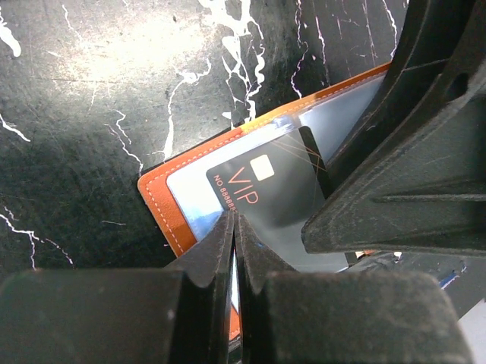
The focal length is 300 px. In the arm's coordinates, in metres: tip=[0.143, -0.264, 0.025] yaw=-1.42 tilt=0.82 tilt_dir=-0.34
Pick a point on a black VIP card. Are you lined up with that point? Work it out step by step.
Black VIP card: pixel (276, 183)
Going straight down, the gripper lands at: (224, 215)
Offset right in the image ~ 0.021 m
Offset up in the image ~ 0.018 m
Image right, in the arm's axes = (cos(yaw), sin(yaw)) = (cos(-1.42), sin(-1.42)) = (0.150, -0.989)
Image up, in the arm's axes = (-sin(yaw), cos(yaw)) = (0.989, 0.150)
Move = offset right * image right + offset up * image up = 0.021 * (0.150, -0.989) + 0.018 * (0.989, 0.150) = (0.021, -0.018) m
Target = tip + move = (0.143, -0.264) + (0.021, -0.018) = (0.164, -0.282) m
Distance to move = sqrt(0.021**2 + (-0.018)**2) = 0.028 m
Lined up (within 0.02 m)? 0.028 >= 0.02, so no
